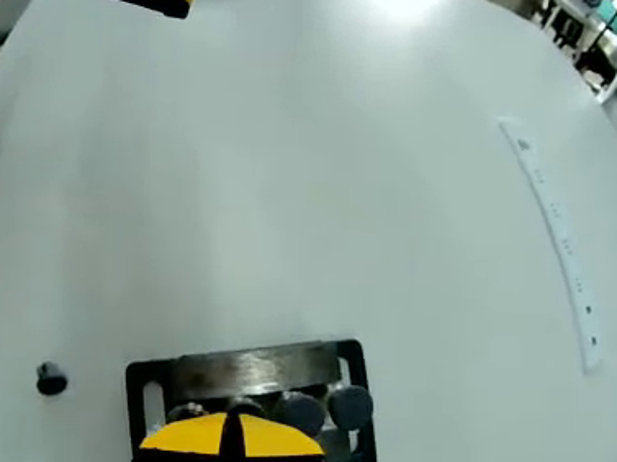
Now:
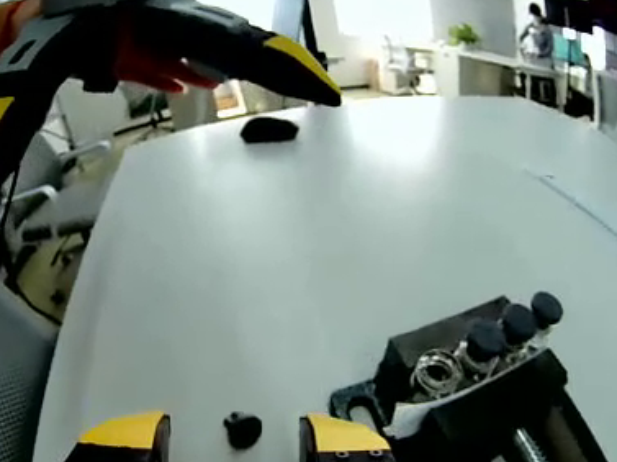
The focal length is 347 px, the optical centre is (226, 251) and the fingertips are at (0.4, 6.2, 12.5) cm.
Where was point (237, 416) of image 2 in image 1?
[47, 370]
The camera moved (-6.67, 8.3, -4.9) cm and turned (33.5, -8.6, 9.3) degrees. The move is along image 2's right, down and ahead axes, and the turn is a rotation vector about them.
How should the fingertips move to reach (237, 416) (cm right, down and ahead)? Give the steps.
In image 1: (47, 370)
Lens distortion: large, but it mostly cancels out here
Corrected for the turn = (47, 370) rotated by (-33.5, 8.6, -9.3) degrees = (83, 719)
Parallax in y = 719 − 416 = 303 px
Pixels from centre = 719 − 251 = 468 px
Depth = (focal length × move down − pixels from centre × move ahead) / parallax = (347 × 8.3 − 468 × (-4.9)) / 303 = (2880.1 − (-2293.2)) / 303 = 5173.3 / 303 = 17.1 cm
Right of the camera ≈ 0.6 cm
Down from the camera ≈ 8.8 cm
From the fingertips = (right, down, depth) − fingertips = (0.6, 8.8, 17.1) − (0.4, 6.2, 12.5) = (0.2, 2.6, 4.6) cm
Is that point where the fingertips would close? no
